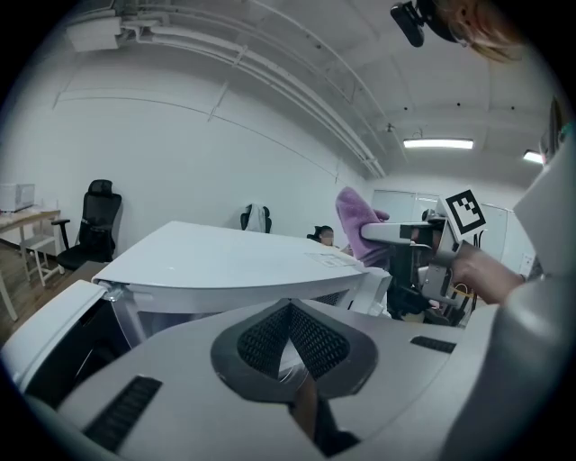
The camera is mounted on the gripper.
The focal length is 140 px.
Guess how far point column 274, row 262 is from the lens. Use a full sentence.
The distance between the camera and point column 274, row 262 comes out to 0.18 meters.

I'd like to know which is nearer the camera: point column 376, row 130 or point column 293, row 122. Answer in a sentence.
Of point column 376, row 130 and point column 293, row 122, the camera is closer to point column 293, row 122.

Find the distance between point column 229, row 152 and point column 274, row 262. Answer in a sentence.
Measured in 3D, the distance from point column 229, row 152 to point column 274, row 262 is 1.85 meters.

